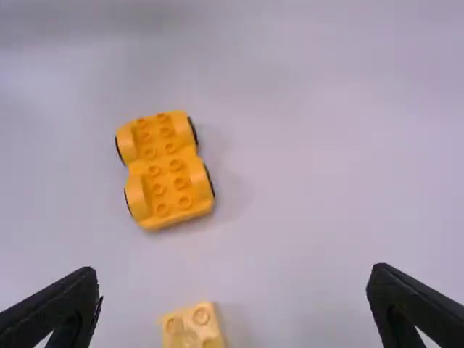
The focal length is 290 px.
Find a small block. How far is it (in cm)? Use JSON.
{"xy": [193, 325], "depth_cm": 15.9}
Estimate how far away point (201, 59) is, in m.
0.300
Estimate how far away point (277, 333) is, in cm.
17.5
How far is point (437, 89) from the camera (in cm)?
27.5
